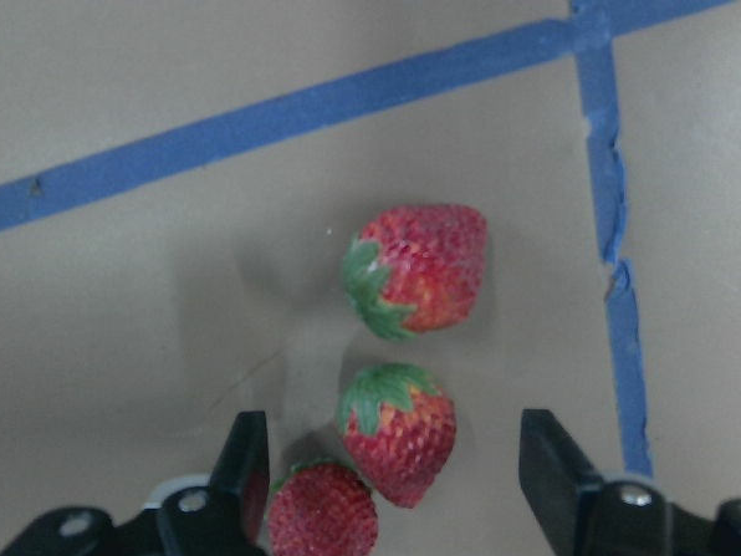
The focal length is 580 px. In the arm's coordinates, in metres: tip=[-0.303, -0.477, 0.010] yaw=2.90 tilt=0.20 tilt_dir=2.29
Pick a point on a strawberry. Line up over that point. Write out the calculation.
Strawberry: pixel (397, 419)
Going straight down, the gripper lands at: (394, 437)
Offset right in the image ≈ -0.003 m
Offset up in the image ≈ 0.015 m
Image right, in the arm's axes = (cos(yaw), sin(yaw)) = (cos(2.90), sin(2.90)) = (-0.971, 0.239)
Image up, in the arm's axes = (-sin(yaw), cos(yaw)) = (-0.239, -0.971)
Move = offset right × image right + offset up × image up = -0.003 × (-0.971, 0.239) + 0.015 × (-0.239, -0.971) = (-0.001, -0.015) m
Target = tip + move = (-0.303, -0.477) + (-0.001, -0.015) = (-0.304, -0.492) m
Distance to move = √((-0.001)² + (-0.015)²) = 0.015 m
Already lined up (within 0.02 m)? 0.015 < 0.02, so yes
